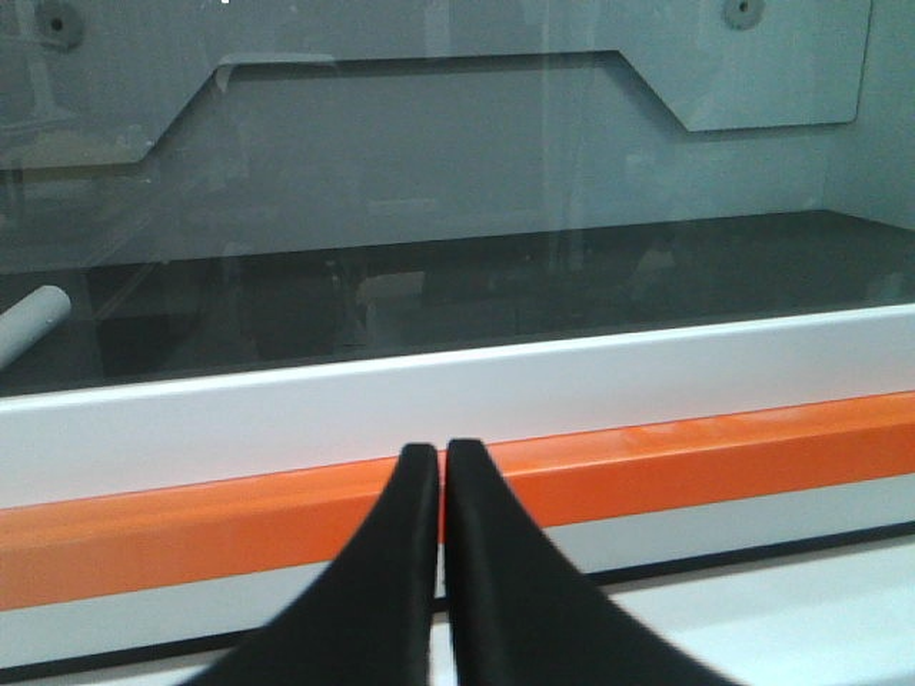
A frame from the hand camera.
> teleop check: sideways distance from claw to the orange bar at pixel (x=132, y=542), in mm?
Left 98 mm.
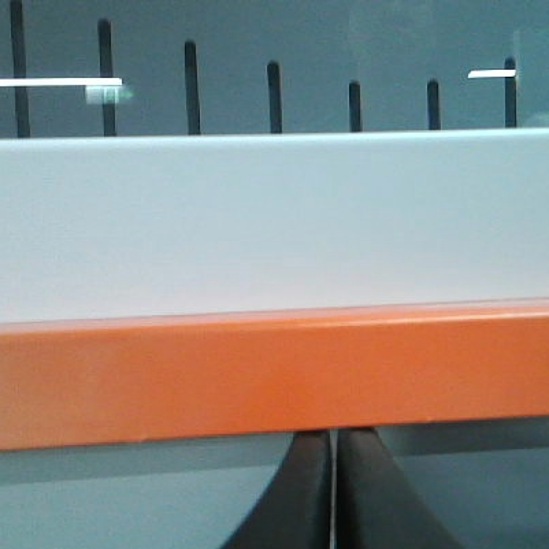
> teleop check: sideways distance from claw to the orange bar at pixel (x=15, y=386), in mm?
Left 66 mm.
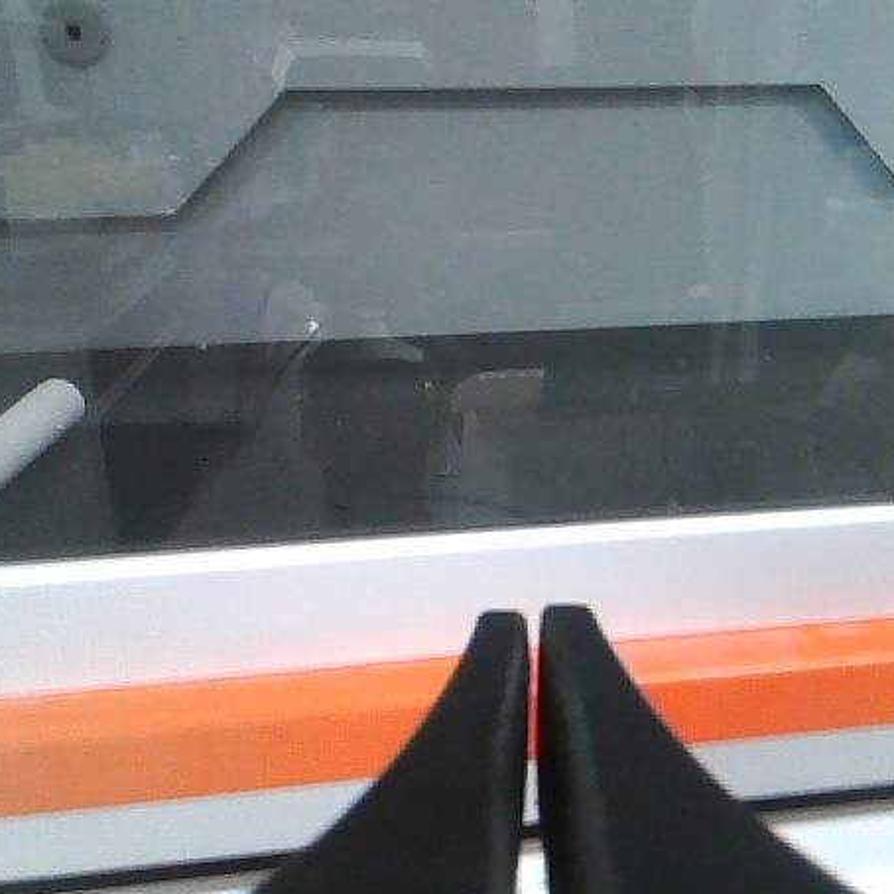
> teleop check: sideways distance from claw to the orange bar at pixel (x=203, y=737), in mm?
Left 86 mm.
